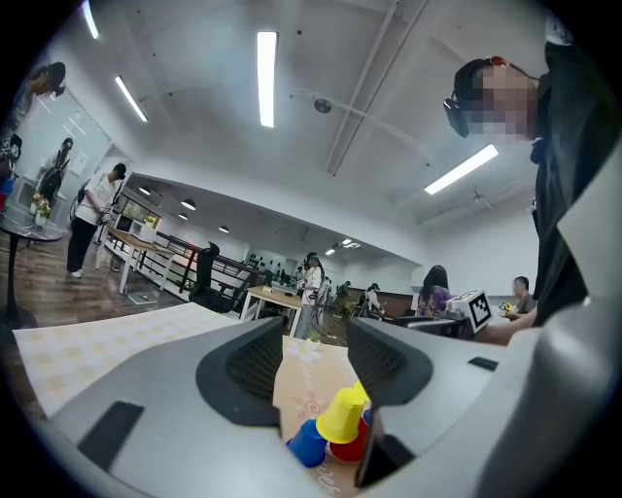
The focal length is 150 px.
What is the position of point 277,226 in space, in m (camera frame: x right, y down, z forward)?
(-1.270, -0.784, 5.028)

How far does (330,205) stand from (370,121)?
1.662 metres

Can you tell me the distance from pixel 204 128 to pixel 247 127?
50.75 inches

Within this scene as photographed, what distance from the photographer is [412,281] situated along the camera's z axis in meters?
3.171

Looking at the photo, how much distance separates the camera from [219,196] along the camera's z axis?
272.1cm

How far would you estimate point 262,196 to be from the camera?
268.1 cm

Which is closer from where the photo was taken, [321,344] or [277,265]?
[321,344]

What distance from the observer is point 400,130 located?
1683 mm

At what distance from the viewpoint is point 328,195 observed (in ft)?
9.694

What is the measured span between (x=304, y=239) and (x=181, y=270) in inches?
145.30

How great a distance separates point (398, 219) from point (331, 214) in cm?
169.9

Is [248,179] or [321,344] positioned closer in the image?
[321,344]

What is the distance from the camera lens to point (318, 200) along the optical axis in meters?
2.879

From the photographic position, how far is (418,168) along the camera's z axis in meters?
2.188

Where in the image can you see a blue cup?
(309, 443)

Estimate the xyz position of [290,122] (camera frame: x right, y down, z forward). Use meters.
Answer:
(-0.440, -2.359, 2.222)

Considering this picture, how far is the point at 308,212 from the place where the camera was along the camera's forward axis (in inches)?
109.31

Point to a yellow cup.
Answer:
(343, 415)

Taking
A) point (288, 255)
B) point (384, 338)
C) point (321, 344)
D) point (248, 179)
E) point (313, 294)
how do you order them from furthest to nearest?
point (288, 255)
point (248, 179)
point (313, 294)
point (321, 344)
point (384, 338)

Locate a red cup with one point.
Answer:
[349,448]
